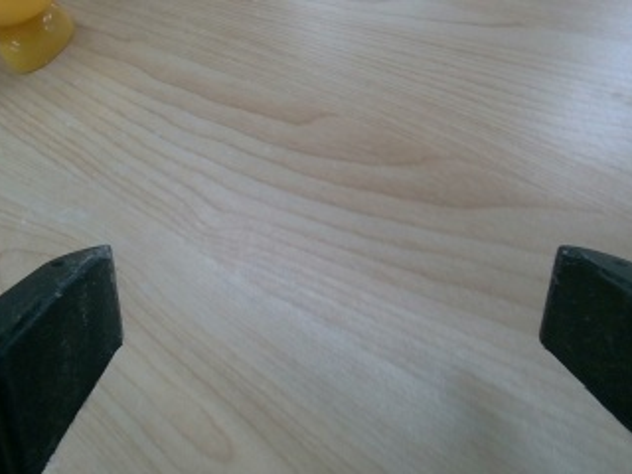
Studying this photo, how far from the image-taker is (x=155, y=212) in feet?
0.563

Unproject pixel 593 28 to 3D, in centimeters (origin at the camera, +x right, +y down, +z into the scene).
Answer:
(13.0, -9.8, 20.6)

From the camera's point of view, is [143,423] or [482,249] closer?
[143,423]

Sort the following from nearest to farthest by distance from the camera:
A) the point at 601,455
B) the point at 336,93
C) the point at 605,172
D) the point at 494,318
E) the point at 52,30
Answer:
the point at 601,455
the point at 494,318
the point at 605,172
the point at 336,93
the point at 52,30

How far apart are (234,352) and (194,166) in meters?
0.086

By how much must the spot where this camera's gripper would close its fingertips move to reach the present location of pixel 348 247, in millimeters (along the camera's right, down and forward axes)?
(8, -3, 42)

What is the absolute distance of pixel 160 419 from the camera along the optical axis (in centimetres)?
12.8

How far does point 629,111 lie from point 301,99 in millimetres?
134

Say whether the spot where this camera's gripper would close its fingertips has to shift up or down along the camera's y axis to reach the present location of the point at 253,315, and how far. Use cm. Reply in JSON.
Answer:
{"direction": "down", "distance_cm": 2.0}

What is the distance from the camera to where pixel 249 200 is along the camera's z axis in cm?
17.0

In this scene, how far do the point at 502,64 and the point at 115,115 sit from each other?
0.185m

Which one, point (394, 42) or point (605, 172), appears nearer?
point (605, 172)

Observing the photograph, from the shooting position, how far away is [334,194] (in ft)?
0.549

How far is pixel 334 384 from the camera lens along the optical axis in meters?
0.129

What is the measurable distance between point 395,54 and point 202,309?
152mm

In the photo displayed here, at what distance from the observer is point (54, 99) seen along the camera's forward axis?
21.9cm

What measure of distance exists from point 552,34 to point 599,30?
0.021 m

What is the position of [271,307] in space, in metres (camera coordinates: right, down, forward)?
(-0.015, 0.024, 0.145)

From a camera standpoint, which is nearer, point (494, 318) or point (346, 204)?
point (494, 318)

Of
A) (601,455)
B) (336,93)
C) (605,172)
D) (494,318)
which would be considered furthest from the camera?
(336,93)

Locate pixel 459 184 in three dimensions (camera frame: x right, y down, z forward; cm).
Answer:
(5.4, -2.0, 16.5)

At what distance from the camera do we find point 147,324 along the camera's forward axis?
14.5 cm

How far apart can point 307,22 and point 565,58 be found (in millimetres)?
127

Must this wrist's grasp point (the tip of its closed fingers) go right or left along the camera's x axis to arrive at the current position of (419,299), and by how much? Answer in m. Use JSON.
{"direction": "right", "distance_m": 0.030}

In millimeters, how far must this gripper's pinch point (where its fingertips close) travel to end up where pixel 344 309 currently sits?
34

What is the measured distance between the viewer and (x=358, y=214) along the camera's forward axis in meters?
0.162

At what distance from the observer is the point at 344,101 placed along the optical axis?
195 millimetres
